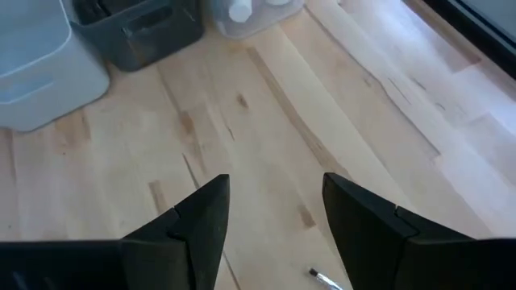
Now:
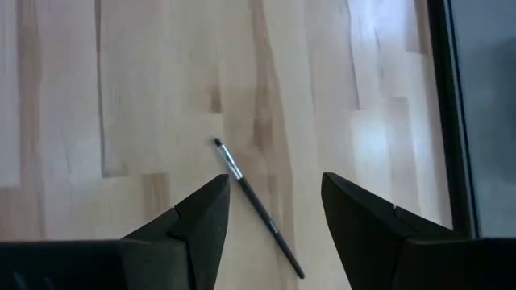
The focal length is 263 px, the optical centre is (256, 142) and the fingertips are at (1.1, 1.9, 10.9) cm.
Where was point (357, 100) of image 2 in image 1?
[432, 146]
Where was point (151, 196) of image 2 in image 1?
out of view
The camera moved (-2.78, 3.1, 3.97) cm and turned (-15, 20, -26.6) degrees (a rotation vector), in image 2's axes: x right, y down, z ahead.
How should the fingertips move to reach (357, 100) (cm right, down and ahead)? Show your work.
In image 1: (432, 146)
Lens distortion: small
With the camera's turn undone = (432, 146) rotated by (15, -20, 26.6) degrees = (320, 131)
Shift in x = 320 − 357 = -37 px
Pixels from centre = 320 − 256 = 64 px
Depth = (focal length × move right − pixels from centre × move ahead) / shift = (263 × (-2.78) − 64 × 3.97) / (-37) = (-731.14 − 254.08) / (-37) = -985.22 / (-37) = 26.6 cm
Right of the camera = (x − centre x) × depth / focal length = (357 − 256) × 26.6 / 263 = 10.2 cm
Down from the camera = (y − centre y) × depth / focal length = (100 − 142) × 26.6 / 263 = -4.2 cm
From the fingertips = (right, down, depth) − fingertips = (10.2, -4.2, 26.6) − (1.1, 1.9, 10.9) = (9.1, -6.1, 15.7) cm
Between the fingers? no
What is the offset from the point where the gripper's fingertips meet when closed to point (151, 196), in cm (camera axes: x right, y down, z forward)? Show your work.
In image 1: out of view, so can't triangulate
Estimated depth ≈ 19.3 cm
Right of the camera ≈ -7.8 cm
Down from the camera ≈ 4.1 cm
From the fingertips = (right, down, depth) − fingertips = (-7.8, 4.1, 19.3) − (1.1, 1.9, 10.9) = (-8.9, 2.2, 8.4) cm
Between the fingers? no
